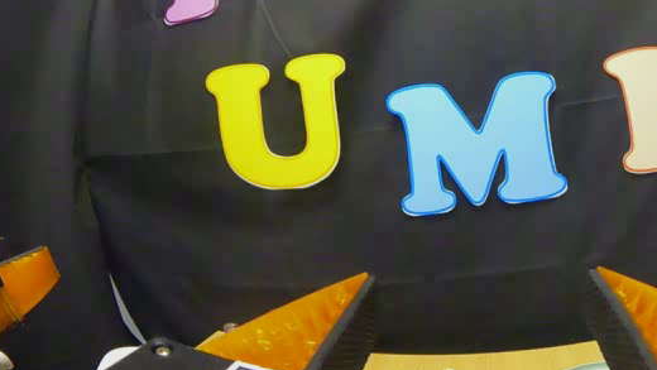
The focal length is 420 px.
[request] what depth is point (x=295, y=105) at
Use inches. Number only.
[reply] 34.4
[request] what is distance of point (x=220, y=80) to the camera
Use inches. Number only.
[reply] 35.9
[request] depth of point (x=513, y=155)
Use inches. Number only.
[reply] 29.3
[request] Give the depth of point (x=489, y=277) relative to the camera. Use inches. Number only.
[reply] 31.0
[request] How far away from the viewer does point (x=610, y=232) sit, in inches? Number only.
[reply] 26.9
[request] Can you tell how far point (x=647, y=43) is from the camera, in inches? Number only.
[reply] 24.0
[request] Find out if point (x=363, y=202) is farther than 10 in from the camera
Answer yes or no.
[reply] yes
[request] What distance separates point (x=363, y=202) from point (x=489, y=277), in inches? Number only.
[reply] 12.4
